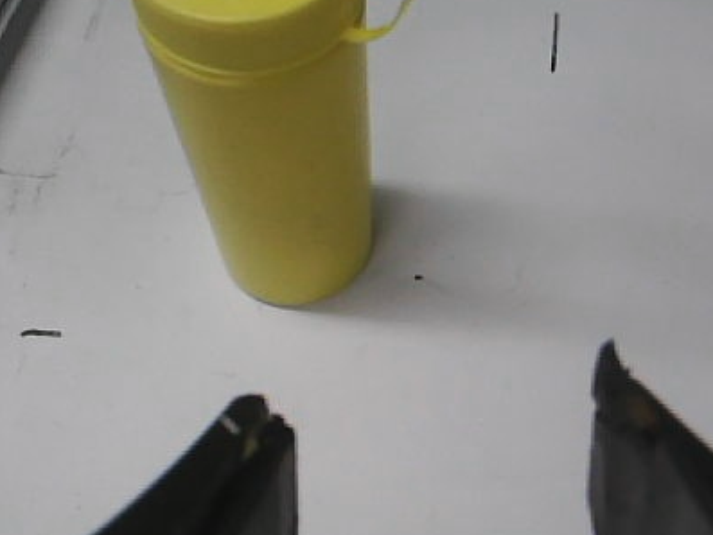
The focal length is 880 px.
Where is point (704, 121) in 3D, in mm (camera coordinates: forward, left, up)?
(396, -161, 67)

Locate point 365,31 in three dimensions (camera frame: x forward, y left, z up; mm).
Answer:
(238, -2, 64)

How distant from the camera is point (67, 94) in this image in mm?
410

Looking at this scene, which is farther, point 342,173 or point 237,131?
point 342,173

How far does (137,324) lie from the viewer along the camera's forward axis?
1.174 ft

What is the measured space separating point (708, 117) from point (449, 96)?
0.394 ft

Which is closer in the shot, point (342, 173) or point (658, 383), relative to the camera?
point (342, 173)

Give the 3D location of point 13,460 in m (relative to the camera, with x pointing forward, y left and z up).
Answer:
(0.334, 0.122, -0.068)

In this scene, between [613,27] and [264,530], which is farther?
[613,27]

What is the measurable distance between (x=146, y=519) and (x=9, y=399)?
11.14 inches

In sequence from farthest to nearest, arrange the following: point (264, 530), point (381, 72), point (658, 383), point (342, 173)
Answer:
point (381, 72), point (658, 383), point (342, 173), point (264, 530)

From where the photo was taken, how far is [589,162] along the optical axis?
1.272 ft

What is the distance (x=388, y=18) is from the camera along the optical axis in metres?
0.429

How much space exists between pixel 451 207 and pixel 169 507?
302mm

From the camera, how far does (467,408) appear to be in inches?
13.28

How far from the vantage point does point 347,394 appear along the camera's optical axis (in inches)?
13.46

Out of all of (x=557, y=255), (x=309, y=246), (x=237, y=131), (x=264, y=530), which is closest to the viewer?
(x=264, y=530)

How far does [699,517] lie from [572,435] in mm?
260

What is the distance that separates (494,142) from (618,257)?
3.01 inches

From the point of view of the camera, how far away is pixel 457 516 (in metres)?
0.319

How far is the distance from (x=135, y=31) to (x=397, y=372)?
0.213 metres

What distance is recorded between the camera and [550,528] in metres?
0.316

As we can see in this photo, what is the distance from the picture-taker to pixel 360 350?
13.78 inches
